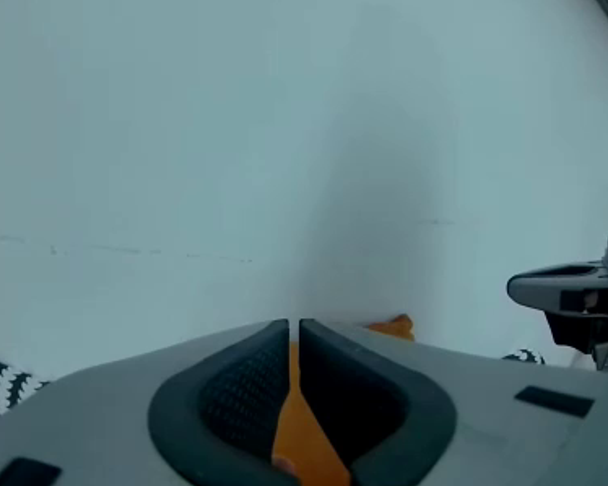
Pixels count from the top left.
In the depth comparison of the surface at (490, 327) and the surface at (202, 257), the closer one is the surface at (202, 257).
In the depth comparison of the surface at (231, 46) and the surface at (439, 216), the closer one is the surface at (231, 46).
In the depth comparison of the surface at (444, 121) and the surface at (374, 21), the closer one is the surface at (374, 21).
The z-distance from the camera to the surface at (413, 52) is 372 mm.
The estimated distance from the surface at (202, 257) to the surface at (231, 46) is 343 mm.
